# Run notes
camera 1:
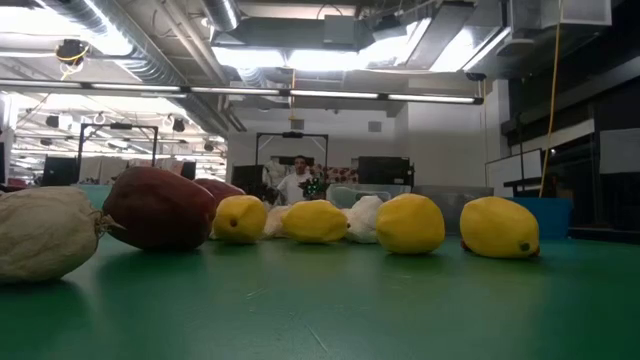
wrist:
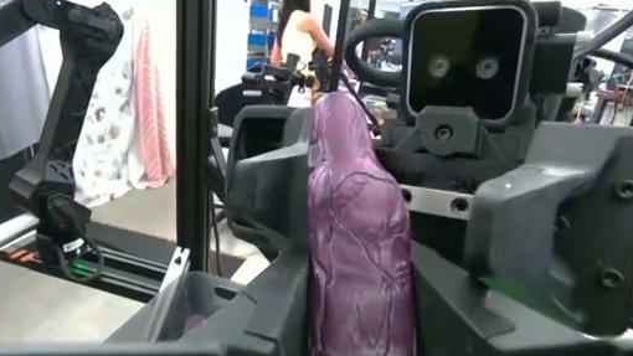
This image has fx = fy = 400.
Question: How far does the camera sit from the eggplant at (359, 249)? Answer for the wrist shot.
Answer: About 8.9 centimeters.

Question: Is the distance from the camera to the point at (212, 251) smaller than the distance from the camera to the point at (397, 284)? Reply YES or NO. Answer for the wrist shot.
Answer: NO

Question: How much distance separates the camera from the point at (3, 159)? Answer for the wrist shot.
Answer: About 206.7 centimeters from the camera.

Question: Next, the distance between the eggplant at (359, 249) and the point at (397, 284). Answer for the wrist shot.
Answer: About 1.1 centimeters, straight-line.

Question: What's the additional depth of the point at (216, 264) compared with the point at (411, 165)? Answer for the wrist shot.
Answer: It's 41.5 centimeters deeper.

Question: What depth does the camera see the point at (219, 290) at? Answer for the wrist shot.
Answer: It's about 56.2 centimeters away.

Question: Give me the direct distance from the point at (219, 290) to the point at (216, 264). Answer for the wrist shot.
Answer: I get 4.4 centimeters.

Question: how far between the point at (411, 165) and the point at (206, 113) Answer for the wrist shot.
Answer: My estimate is 34.2 centimeters.

